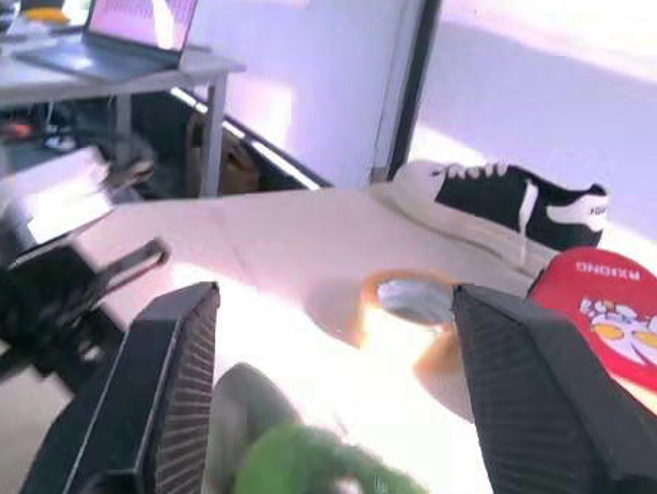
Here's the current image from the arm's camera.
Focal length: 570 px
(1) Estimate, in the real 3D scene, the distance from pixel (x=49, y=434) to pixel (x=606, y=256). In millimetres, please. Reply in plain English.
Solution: distance from pixel (x=49, y=434) to pixel (x=606, y=256) is roughly 584 millimetres
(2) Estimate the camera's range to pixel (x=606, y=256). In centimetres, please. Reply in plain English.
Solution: In this image, the depth of pixel (x=606, y=256) is roughly 56 centimetres.
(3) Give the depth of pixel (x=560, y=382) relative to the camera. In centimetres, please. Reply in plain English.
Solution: From the lens, pixel (x=560, y=382) is about 7 centimetres away.
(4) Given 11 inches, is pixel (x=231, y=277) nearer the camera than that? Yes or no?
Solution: no
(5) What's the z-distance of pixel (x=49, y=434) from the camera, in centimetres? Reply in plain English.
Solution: In this image, the depth of pixel (x=49, y=434) is roughly 6 centimetres.
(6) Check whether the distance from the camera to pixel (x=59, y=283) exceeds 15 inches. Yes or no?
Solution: no
